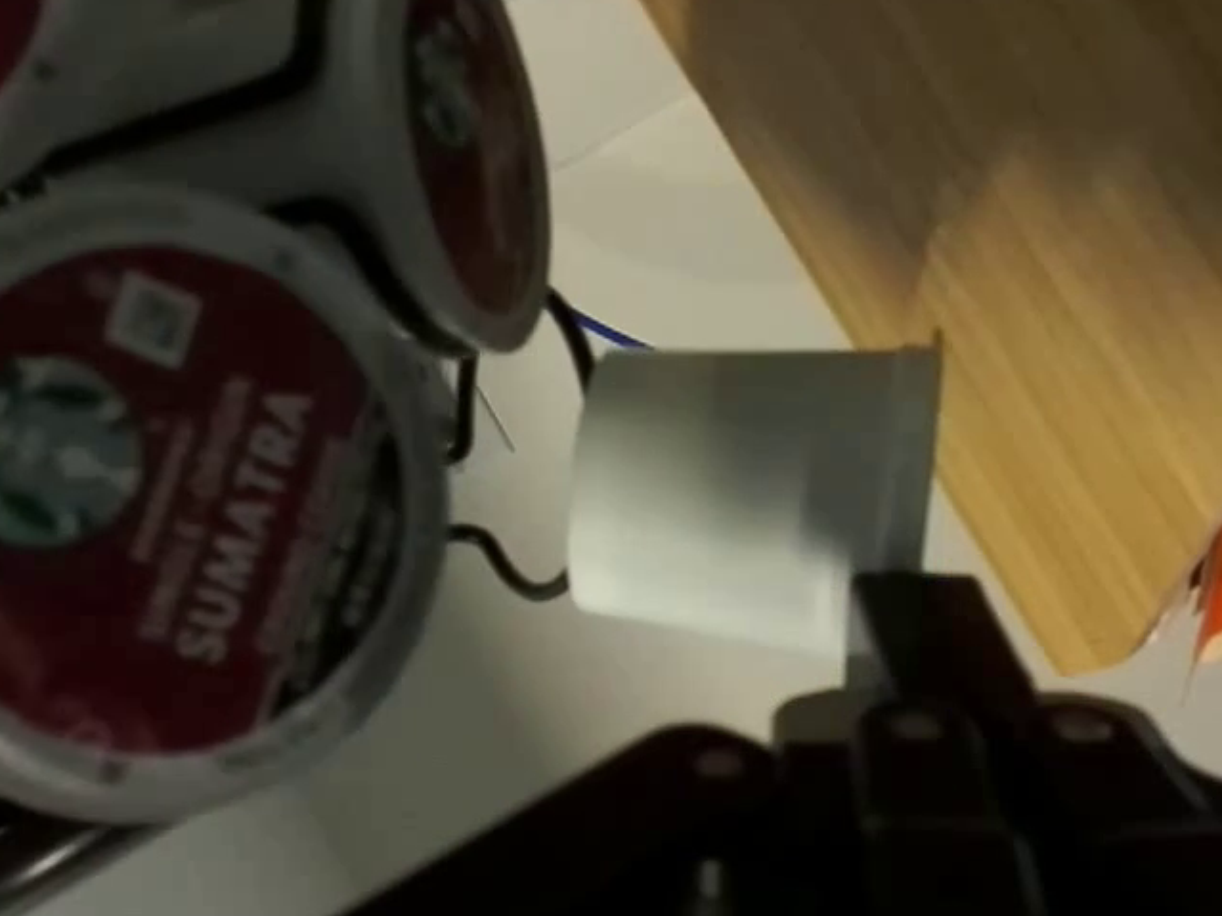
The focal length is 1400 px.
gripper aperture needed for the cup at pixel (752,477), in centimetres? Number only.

4.6

